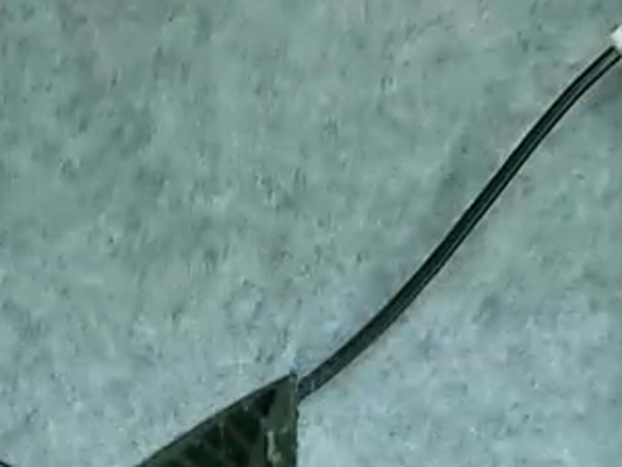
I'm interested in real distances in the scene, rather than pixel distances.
Compute the norm of the vector from the point at <263, 230> to the point at <360, 87>.
4.0 centimetres

Does the point at <34, 220> lie beyond 53 centimetres of the camera?
Nope

depth of the point at <133, 220>
22.0 centimetres

camera to the point at <360, 87> distance pls
21.8 centimetres

Quick sanity check: the point at <73, 193> more than 40 centimetres out from the camera?
Nope

If I'm looking through this camera, how far away is the point at <503, 226>?
21.2 centimetres

How far back from the lens is the point at <577, 9>?
21.5 centimetres

